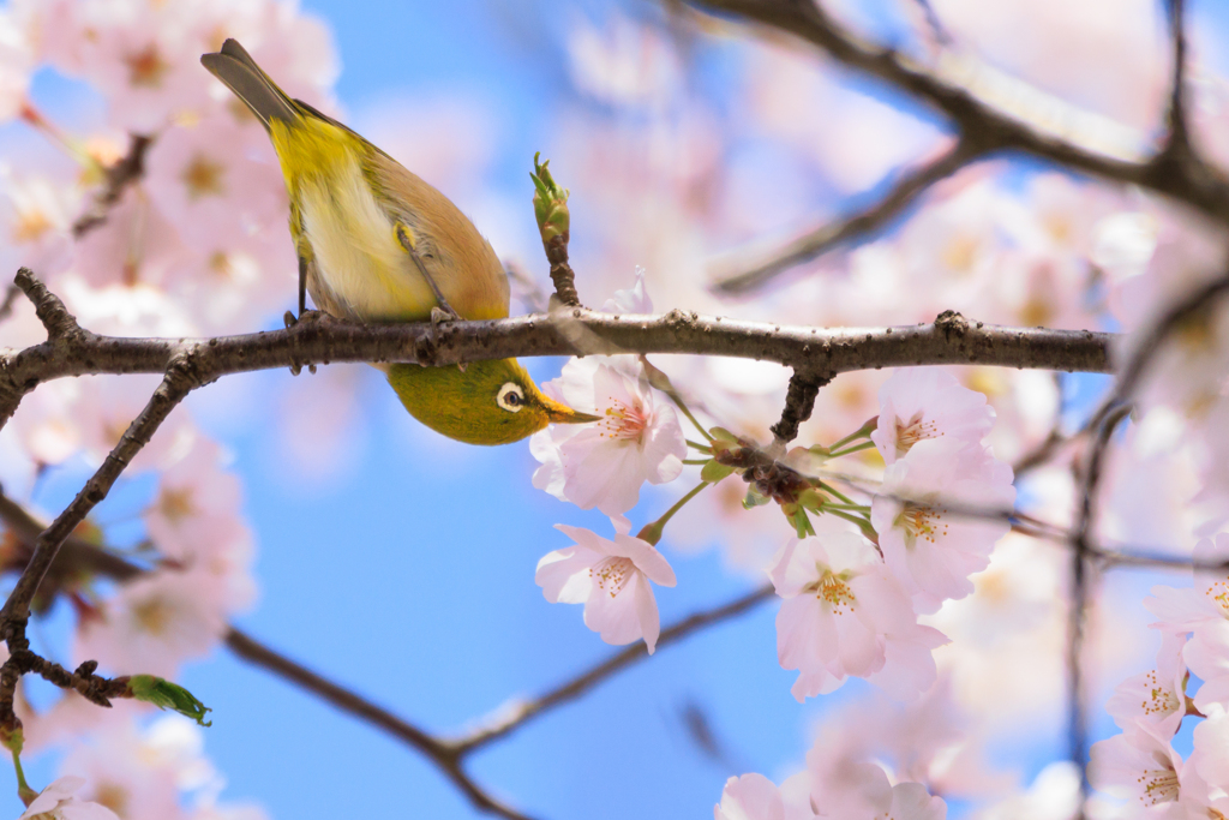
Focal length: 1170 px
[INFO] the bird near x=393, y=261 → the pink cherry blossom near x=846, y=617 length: 12.1 cm
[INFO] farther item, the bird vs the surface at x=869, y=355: The bird
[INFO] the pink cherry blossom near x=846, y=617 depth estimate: 20.6 cm
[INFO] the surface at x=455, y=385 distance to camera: 24.8 cm
